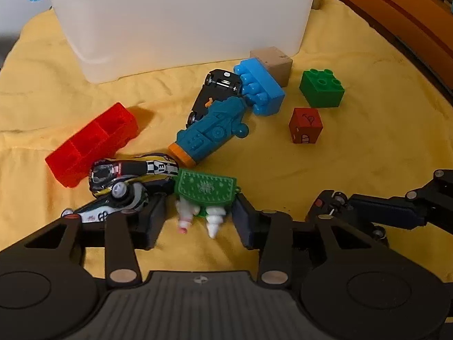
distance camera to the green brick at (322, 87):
0.203 metres
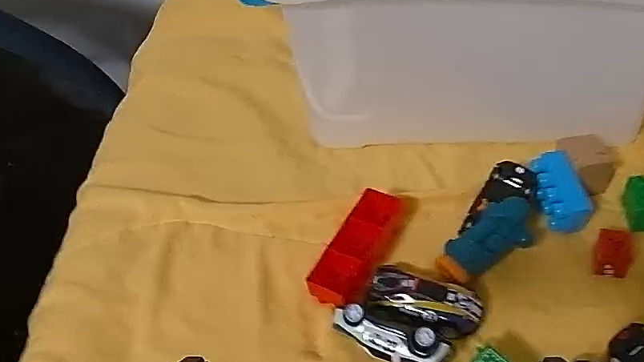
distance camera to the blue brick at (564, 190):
0.359 metres
